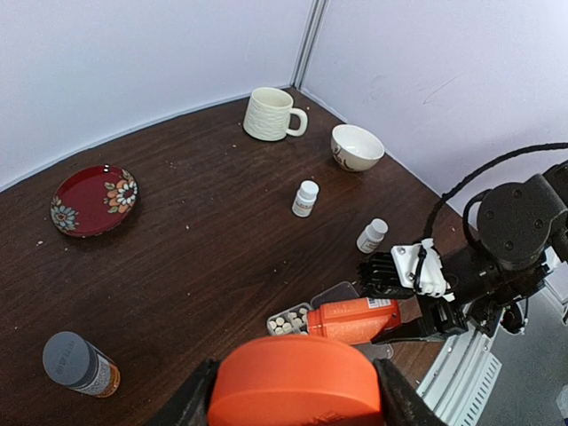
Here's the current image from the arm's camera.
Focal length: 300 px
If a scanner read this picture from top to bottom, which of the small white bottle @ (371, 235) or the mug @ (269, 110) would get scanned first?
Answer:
the mug
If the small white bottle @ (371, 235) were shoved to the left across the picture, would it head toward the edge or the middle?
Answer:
the middle
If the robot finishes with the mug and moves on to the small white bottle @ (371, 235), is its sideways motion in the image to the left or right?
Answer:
right
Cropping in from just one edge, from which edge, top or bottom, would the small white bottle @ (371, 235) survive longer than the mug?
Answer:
top
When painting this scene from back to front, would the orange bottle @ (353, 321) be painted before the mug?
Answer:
no
